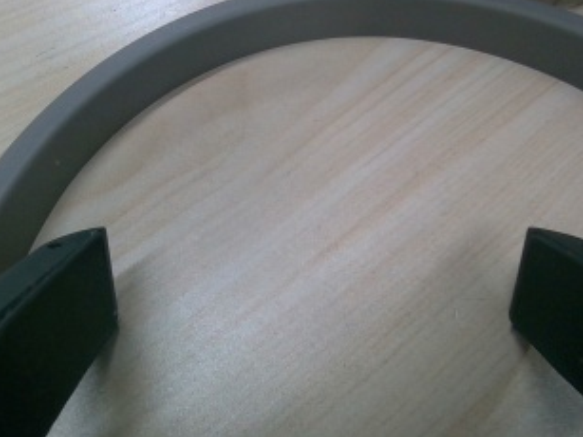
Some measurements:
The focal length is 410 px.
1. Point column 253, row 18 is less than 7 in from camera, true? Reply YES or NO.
YES
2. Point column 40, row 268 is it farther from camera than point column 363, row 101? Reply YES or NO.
NO
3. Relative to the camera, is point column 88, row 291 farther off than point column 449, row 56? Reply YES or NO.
NO
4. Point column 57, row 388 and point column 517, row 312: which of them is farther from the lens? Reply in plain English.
In terms of distance to the camera, between point column 57, row 388 and point column 517, row 312 the larger belongs to point column 517, row 312.
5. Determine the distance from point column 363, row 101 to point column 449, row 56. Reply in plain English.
From point column 363, row 101 to point column 449, row 56 it is 1.5 in.
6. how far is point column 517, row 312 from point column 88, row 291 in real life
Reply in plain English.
In the real scene, point column 88, row 291 and point column 517, row 312 are separated by 3.6 in, point to point.
